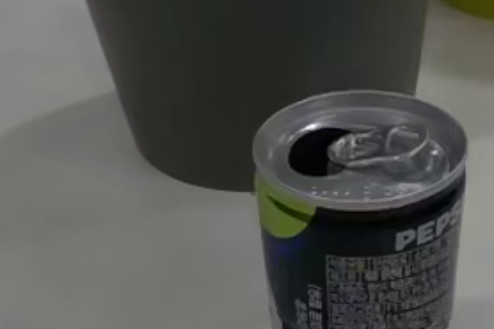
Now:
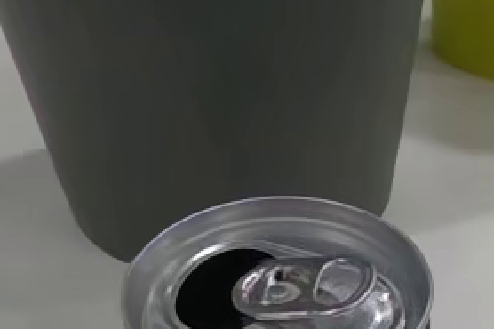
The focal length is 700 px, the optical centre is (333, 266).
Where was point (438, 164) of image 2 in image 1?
[450, 93]
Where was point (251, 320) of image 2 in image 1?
[343, 168]
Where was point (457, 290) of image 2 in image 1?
[473, 193]
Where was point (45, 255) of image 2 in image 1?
[120, 181]
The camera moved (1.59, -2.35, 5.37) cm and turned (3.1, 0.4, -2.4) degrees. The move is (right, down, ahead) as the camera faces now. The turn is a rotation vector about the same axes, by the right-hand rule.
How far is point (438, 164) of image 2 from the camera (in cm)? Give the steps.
In image 1: (450, 93)
Lens distortion: small
With the camera's turn undone = (450, 93) rotated by (-3.1, -0.4, 2.4) degrees = (450, 138)
Shift in y = 138 - 164 = -26 px
Pixels from centre = 138 - 266 = -128 px
Depth = (focal length * move down - pixels from centre * move ahead) / shift = (700 * (-2.35) - (-128) * 5.37) / (-26) = (-1645 - (-687.36)) / (-26) = -957.64 / (-26) = 36.8 cm
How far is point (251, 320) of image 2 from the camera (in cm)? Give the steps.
In image 1: (343, 168)
Lens distortion: small
With the camera's turn undone = (343, 168) rotated by (-3.1, -0.4, 2.4) degrees = (341, 207)
Shift in y = 207 - 320 = -113 px
Pixels from centre = 207 - 266 = -59 px
Depth = (focal length * move down - pixels from centre * move ahead) / shift = (700 * (-2.35) - (-59) * 5.37) / (-113) = (-1645 - (-316.83)) / (-113) = -1328.17 / (-113) = 11.8 cm
